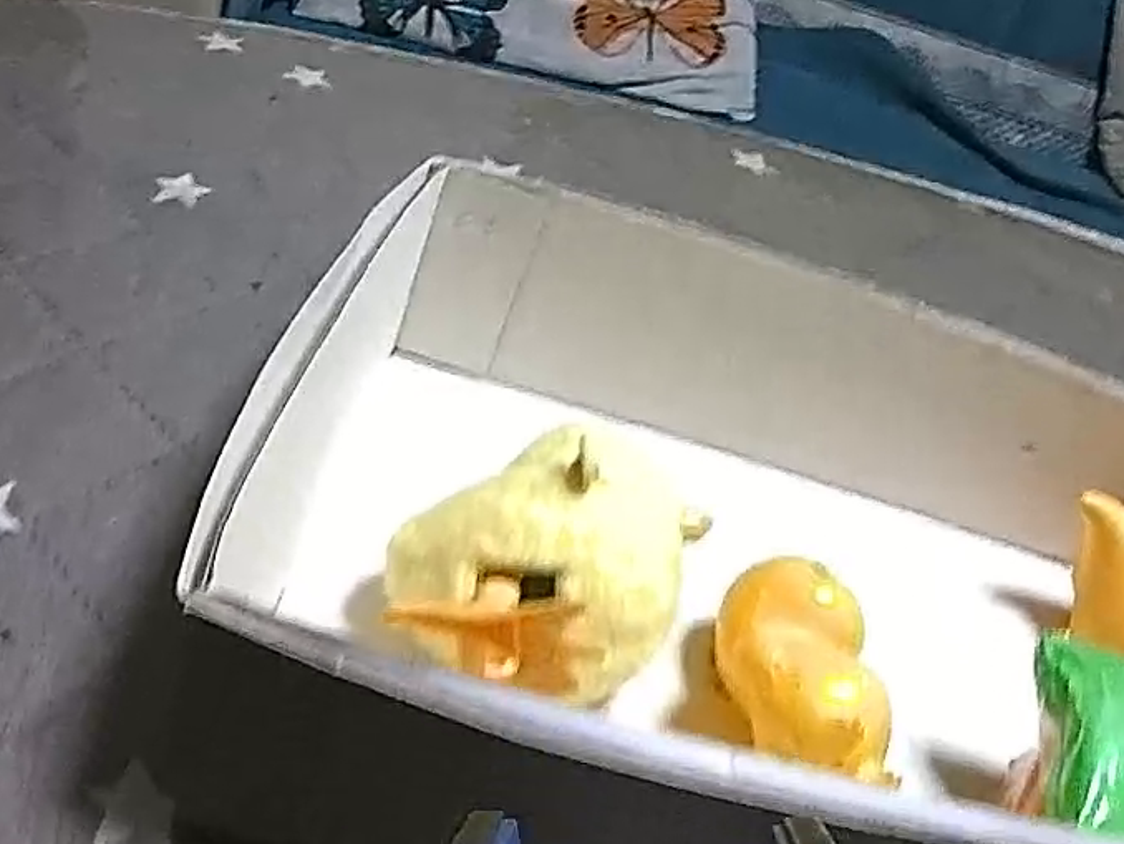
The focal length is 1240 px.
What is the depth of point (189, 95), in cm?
47.8
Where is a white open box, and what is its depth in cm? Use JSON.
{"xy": [307, 373], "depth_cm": 24.8}
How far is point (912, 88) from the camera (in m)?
1.794
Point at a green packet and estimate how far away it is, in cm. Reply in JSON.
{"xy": [1119, 746], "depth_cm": 26.4}
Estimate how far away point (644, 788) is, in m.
0.203
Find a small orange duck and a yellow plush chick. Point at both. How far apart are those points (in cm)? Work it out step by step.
Small orange duck: at (796, 657), depth ≈ 27.4 cm
Yellow plush chick: at (532, 567), depth ≈ 25.8 cm
Offset across the image ≈ 6.1 cm
Depth offset = 27.4 − 25.8 = 1.6 cm
Distance = √(offset across the image² + depth offset²) = √(6.1² + 1.6²) = 6.3 cm
